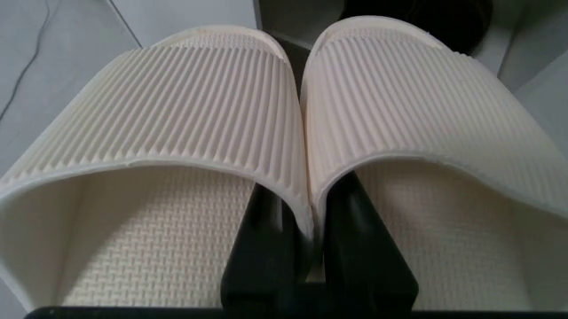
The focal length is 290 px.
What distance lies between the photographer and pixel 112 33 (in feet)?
3.489

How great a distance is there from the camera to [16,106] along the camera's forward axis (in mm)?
957

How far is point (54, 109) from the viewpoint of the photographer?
3.079ft

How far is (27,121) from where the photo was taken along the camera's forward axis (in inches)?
36.59
